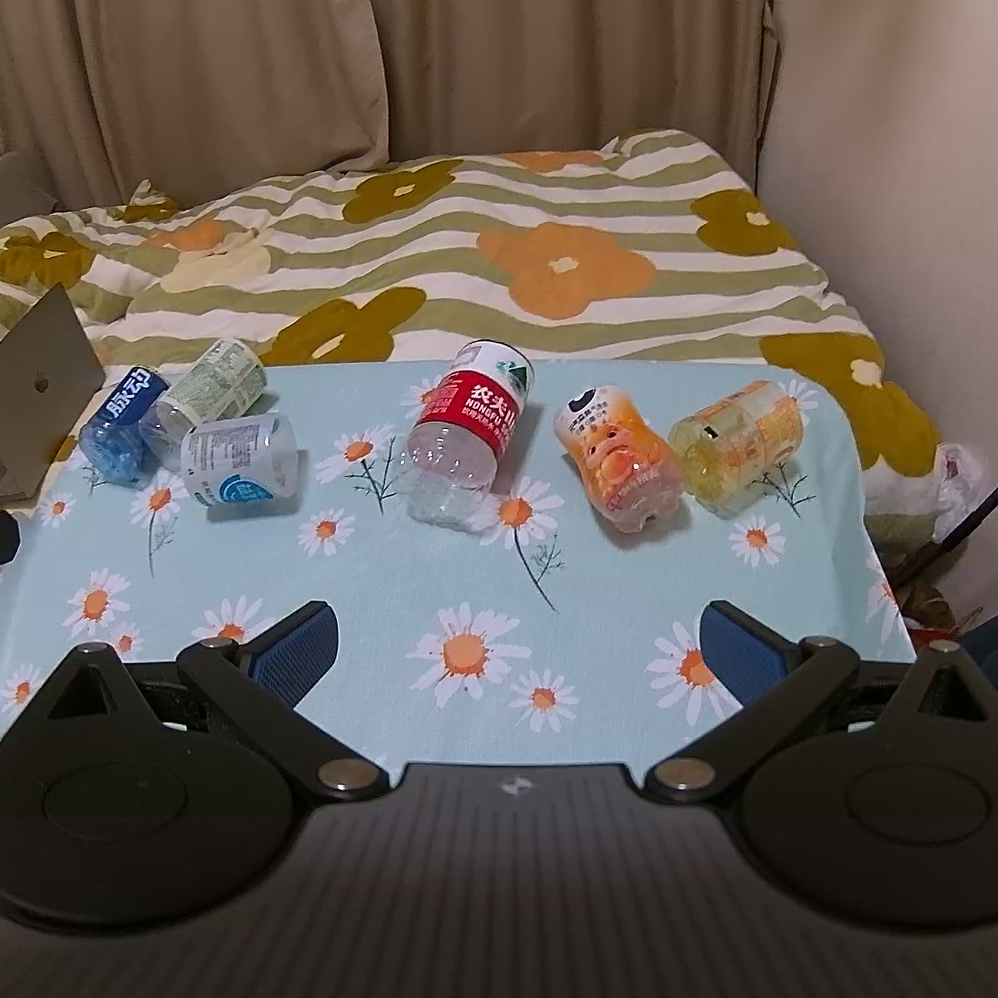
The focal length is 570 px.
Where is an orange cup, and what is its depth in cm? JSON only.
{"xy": [619, 459], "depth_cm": 32.9}
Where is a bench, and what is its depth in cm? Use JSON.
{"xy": [430, 607], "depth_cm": 33.4}
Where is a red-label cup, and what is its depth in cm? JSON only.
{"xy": [470, 442], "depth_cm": 34.8}
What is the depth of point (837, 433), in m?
0.381
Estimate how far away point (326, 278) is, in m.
0.946
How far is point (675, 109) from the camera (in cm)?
130.0
